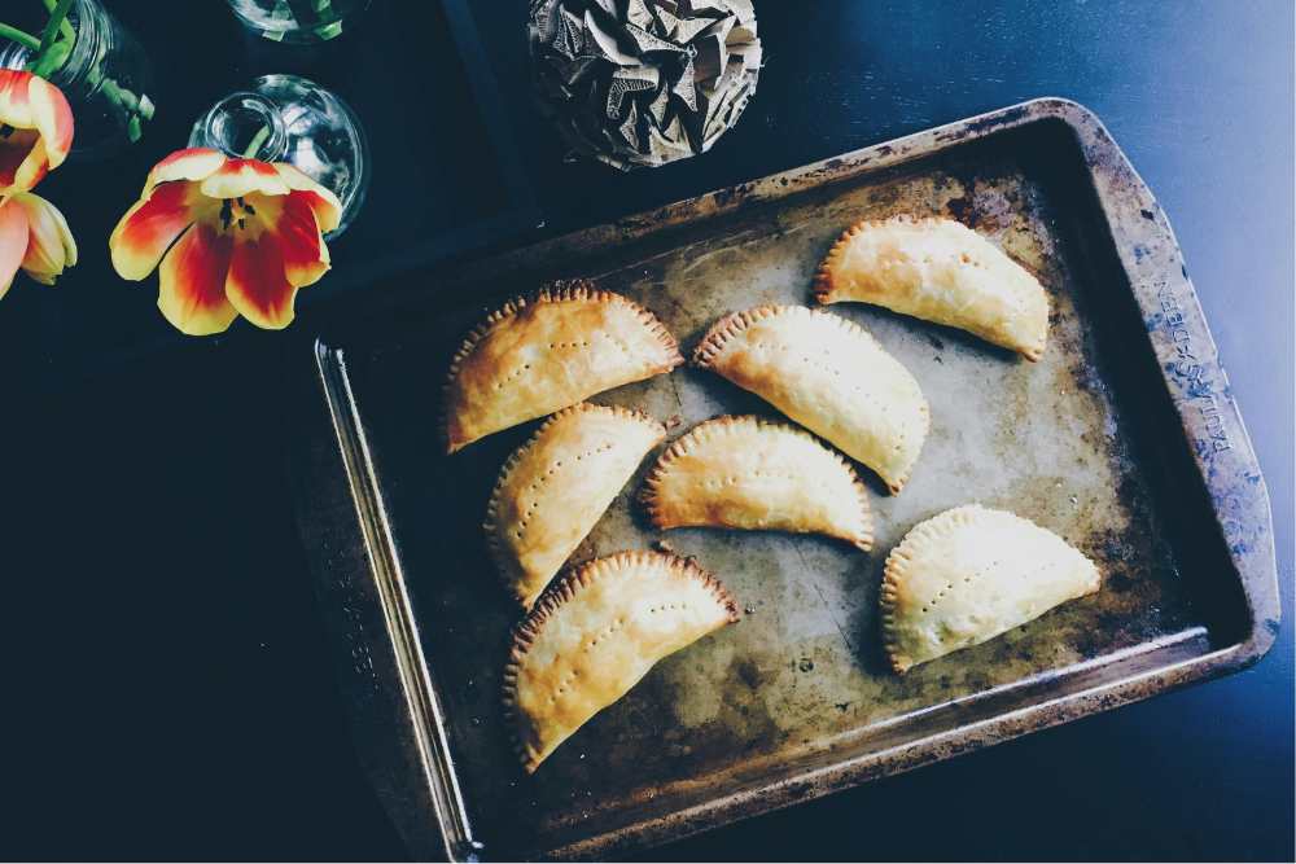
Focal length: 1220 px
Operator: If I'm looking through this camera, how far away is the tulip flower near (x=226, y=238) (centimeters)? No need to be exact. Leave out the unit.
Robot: 50
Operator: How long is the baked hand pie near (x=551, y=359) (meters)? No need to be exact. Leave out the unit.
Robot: 0.12
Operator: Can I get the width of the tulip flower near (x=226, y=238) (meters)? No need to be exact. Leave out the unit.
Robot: 0.09
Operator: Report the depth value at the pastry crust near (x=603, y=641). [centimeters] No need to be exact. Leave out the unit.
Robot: 66
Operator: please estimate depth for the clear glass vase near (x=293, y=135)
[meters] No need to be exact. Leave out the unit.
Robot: 0.60
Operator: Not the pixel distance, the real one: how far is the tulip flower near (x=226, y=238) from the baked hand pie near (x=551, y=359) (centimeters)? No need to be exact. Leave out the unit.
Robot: 20
